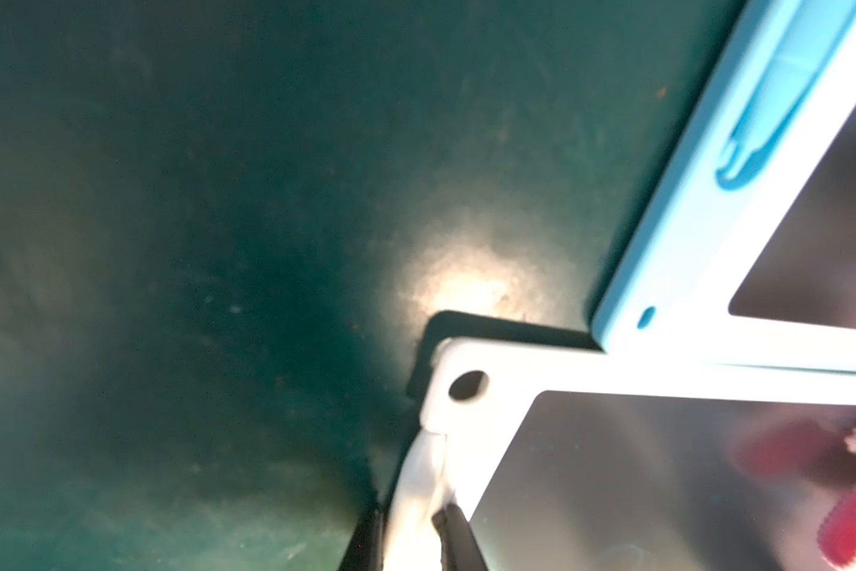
Q1. What tool-frame translation puts the tip on the white-framed tablet located at [793, 260]? (Unit: centimeters) Just the number. Positive means right and up and forward.
A1. (7.5, 5.1, 0.9)

